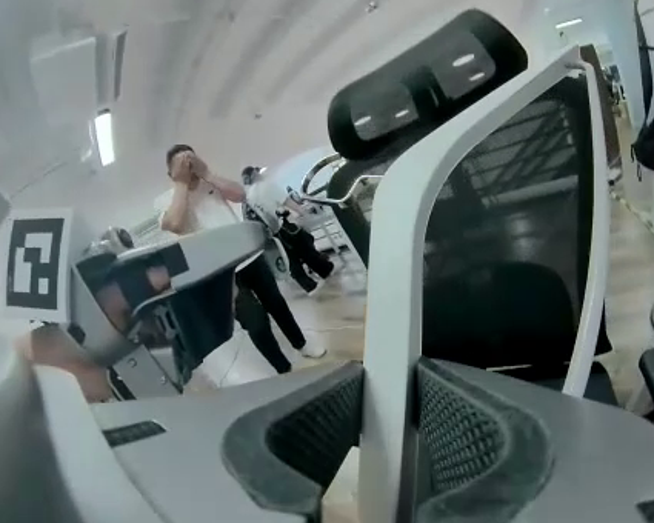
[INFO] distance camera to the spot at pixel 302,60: 148.1 inches
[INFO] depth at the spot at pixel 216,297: 7.6 inches
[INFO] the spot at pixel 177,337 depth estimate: 7.2 inches
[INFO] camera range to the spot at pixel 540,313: 12.3 inches
